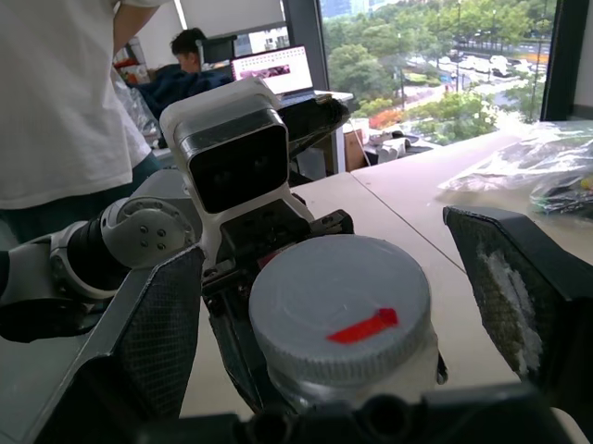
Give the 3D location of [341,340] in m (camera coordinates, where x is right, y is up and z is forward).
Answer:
(0.010, -0.026, 0.076)

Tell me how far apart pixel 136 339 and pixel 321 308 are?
1.57 inches

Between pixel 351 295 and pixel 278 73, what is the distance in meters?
1.557

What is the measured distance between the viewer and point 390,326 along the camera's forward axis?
0.250 feet

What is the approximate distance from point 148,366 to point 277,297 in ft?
0.117

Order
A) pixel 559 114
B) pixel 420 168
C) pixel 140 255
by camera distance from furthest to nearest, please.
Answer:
pixel 559 114 > pixel 420 168 > pixel 140 255

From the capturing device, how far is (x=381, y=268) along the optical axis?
9.1 centimetres

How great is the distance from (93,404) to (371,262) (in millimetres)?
66

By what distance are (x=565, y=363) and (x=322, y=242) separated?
6.1 cm

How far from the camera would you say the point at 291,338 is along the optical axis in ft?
0.268

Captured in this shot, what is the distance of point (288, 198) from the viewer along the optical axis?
0.171m

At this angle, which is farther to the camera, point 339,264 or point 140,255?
point 140,255

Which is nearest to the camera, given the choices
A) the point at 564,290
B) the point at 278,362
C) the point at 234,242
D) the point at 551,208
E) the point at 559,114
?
the point at 564,290

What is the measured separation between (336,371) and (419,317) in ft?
0.070

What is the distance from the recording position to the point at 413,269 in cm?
8.9

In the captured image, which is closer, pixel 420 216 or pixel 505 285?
pixel 505 285

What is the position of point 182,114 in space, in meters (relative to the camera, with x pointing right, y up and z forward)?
(-0.046, 0.043, 0.151)

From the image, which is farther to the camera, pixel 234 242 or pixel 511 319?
pixel 234 242

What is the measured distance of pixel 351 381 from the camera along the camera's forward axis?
0.075 metres

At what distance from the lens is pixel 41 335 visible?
0.898 feet

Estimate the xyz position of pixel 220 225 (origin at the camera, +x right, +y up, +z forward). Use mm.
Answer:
(-32, -3, 163)

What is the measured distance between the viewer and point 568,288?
0.059 meters

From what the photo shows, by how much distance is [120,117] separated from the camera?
939 millimetres
